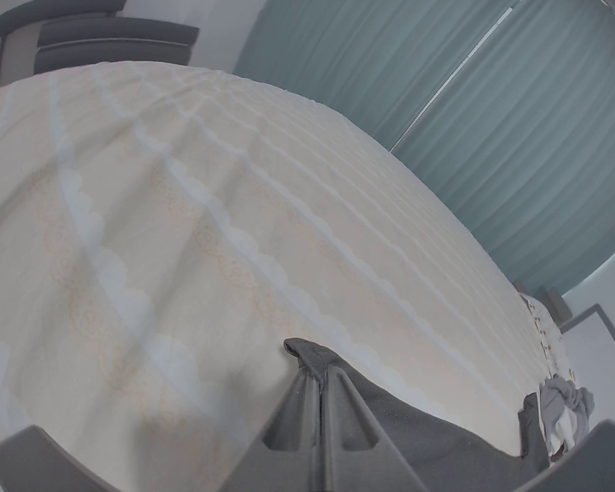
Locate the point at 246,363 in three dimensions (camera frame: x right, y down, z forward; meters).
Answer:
(-0.030, 0.056, 0.088)

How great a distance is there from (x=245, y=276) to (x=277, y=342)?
0.04 m

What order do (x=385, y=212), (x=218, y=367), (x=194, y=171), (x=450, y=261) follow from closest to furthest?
1. (x=218, y=367)
2. (x=194, y=171)
3. (x=385, y=212)
4. (x=450, y=261)

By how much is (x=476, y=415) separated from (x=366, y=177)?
0.40 metres

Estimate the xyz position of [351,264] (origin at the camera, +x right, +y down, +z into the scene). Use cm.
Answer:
(3.8, 1.6, 17.8)

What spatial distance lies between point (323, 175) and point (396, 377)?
0.812 feet

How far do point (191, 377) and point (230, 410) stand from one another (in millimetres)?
22

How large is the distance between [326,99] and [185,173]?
5.451 ft

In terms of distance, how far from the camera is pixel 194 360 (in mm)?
77

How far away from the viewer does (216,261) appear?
0.12 meters

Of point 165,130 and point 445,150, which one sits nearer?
point 165,130

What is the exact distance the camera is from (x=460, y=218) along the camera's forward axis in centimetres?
123.1

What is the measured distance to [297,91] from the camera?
1.49 meters

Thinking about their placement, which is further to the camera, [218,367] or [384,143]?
[384,143]

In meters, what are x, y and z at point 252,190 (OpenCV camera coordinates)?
(-0.048, -0.049, 0.176)

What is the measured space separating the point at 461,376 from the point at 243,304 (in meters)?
0.22

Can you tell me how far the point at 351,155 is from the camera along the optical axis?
17.22 inches

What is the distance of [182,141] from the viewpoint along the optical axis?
0.560ft

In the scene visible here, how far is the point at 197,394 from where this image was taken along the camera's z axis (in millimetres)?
69

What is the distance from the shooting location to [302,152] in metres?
0.30

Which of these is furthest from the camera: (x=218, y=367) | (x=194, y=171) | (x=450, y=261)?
(x=450, y=261)

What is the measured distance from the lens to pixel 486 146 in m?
0.99

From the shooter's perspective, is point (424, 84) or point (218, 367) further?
point (424, 84)
